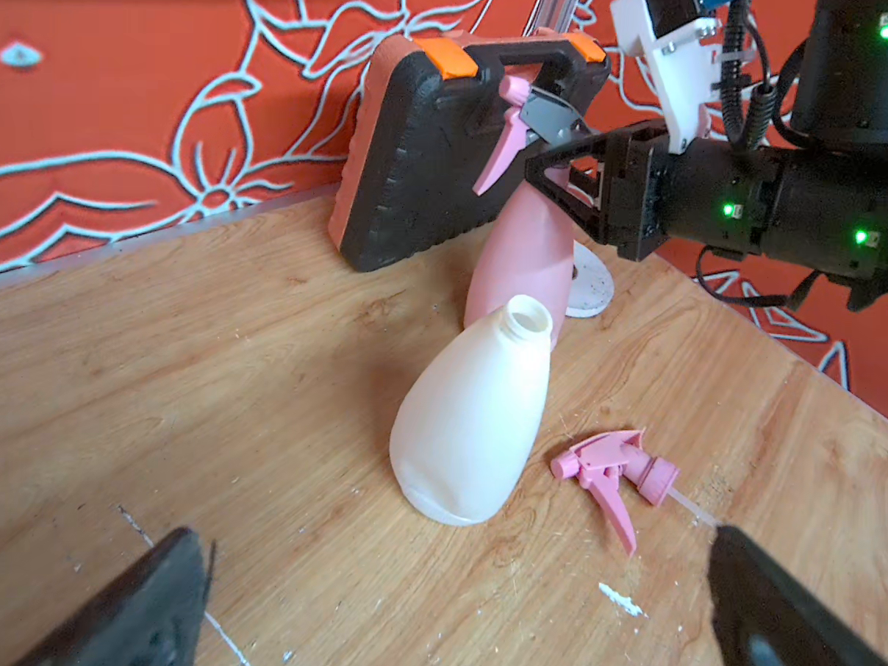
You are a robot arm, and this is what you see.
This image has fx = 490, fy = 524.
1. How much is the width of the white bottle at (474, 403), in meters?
It's about 0.073 meters across.
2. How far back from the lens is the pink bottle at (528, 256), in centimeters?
I'd say 37.9 centimeters.
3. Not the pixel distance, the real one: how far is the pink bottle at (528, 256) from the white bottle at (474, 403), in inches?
About 6.0 inches.
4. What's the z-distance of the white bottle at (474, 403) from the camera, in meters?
0.254 meters or so.
